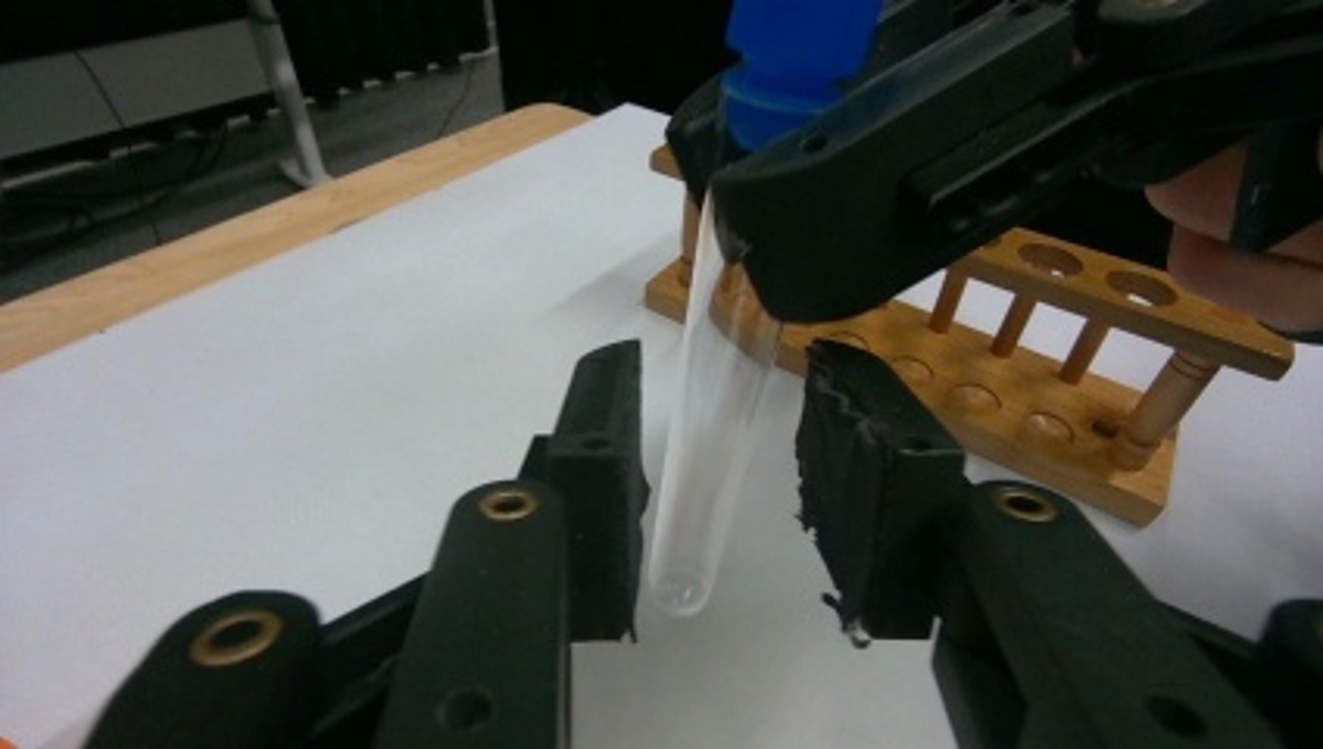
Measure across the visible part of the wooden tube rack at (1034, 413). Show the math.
Actual size ≈ 9.0 cm
Edge pixels: (988, 456), (1081, 248)
Apparent size = √((1081 - 988)² + (456 - 248)²) = 228 px
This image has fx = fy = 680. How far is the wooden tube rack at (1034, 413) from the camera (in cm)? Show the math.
Distance from the camera = focal length · actual size / apparent size = 680 · 9.0 / 228 = 26.8 cm
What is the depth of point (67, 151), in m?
1.658
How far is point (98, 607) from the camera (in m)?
0.221
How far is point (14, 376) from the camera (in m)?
0.299
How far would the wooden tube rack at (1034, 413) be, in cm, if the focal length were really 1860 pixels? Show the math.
Distance from the camera = focal length · actual size / apparent size = 1860 · 9.0 / 228 = 73.4 cm
